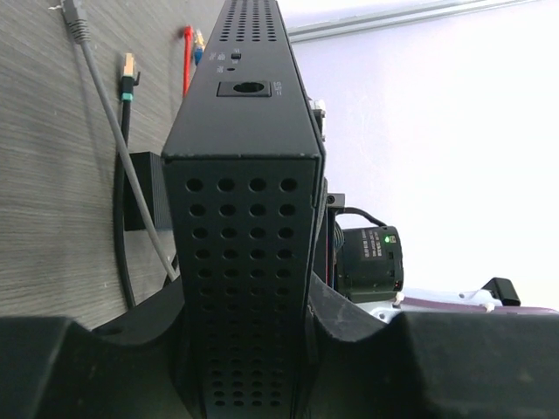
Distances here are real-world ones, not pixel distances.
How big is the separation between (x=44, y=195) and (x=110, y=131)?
3.87 inches

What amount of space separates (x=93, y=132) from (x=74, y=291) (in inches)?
4.82

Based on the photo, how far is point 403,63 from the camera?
909 millimetres

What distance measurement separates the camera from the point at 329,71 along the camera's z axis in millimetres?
932

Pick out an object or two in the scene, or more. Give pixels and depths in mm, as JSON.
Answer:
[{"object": "switch", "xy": [246, 218], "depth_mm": 66}]

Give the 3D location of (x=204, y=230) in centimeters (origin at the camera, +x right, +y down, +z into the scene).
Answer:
(-1.4, 0.4, 6.8)

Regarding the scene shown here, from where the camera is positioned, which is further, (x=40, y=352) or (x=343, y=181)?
(x=343, y=181)

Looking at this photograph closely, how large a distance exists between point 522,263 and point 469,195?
0.184 meters

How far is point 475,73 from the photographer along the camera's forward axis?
2.906ft

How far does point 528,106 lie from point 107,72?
2.955 feet

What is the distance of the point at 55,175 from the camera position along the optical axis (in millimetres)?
237

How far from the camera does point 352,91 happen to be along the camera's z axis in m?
0.922

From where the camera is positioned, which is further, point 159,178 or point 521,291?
point 521,291

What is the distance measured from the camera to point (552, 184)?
2.803ft

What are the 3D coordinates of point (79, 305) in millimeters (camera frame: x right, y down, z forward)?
(-136, 66, 247)

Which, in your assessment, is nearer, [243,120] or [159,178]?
[243,120]

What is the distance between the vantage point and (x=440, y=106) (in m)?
0.893

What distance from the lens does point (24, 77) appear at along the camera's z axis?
21.7 centimetres
